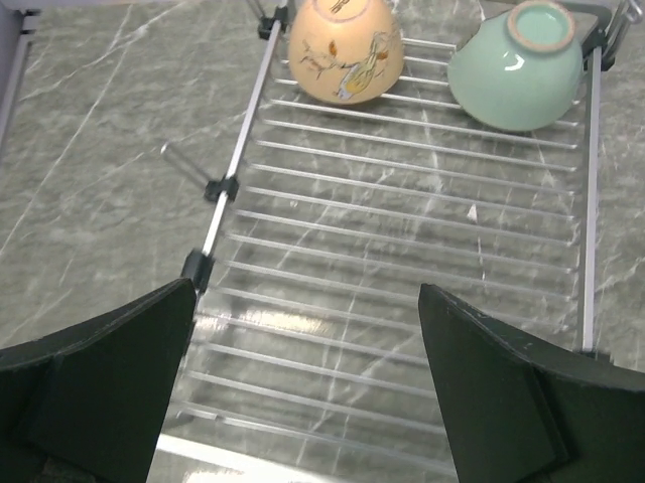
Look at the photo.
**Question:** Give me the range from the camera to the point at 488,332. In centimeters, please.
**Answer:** 9.4 cm

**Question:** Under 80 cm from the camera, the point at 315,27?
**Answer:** yes

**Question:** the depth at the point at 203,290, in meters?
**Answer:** 0.306 m

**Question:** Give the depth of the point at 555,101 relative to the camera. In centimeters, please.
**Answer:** 33.4 cm

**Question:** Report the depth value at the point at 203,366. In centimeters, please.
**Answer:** 35.6 cm

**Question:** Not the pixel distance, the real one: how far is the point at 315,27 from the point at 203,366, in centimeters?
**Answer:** 31.3 cm

